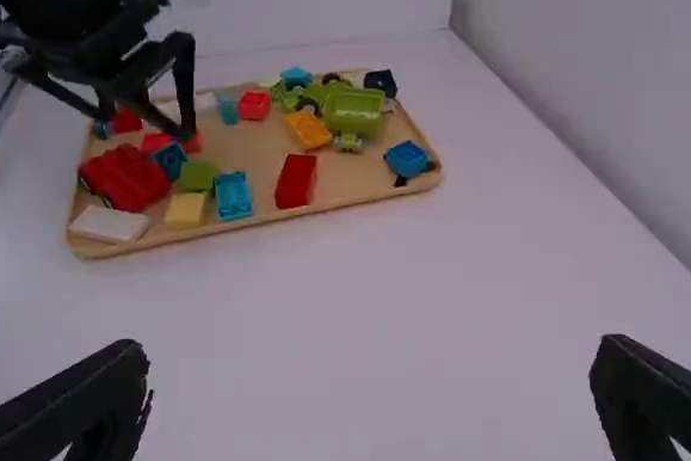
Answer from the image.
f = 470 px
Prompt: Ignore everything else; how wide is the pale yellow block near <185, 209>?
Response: 34 mm

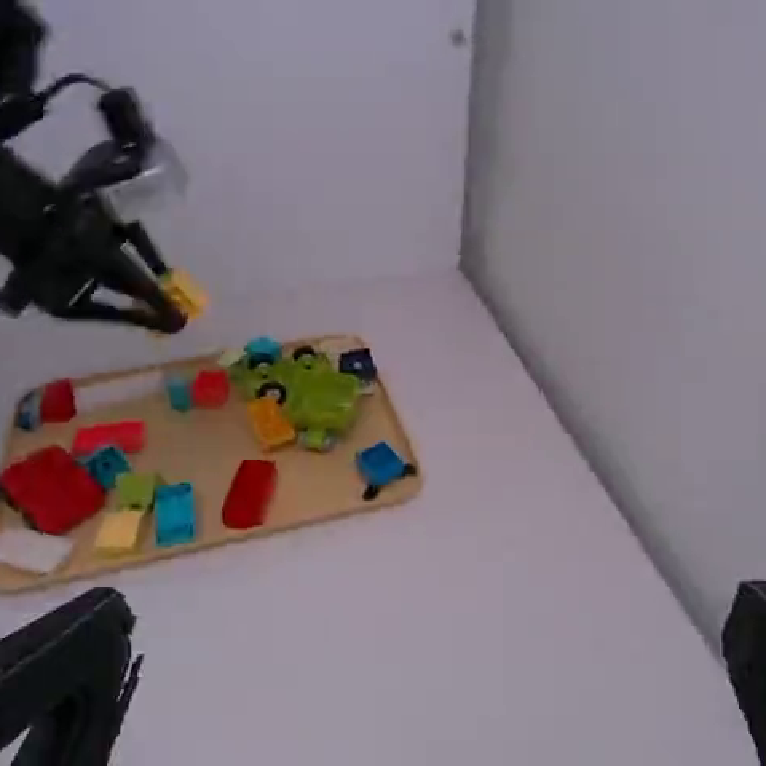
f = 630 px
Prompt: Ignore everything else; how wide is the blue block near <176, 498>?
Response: 33 mm

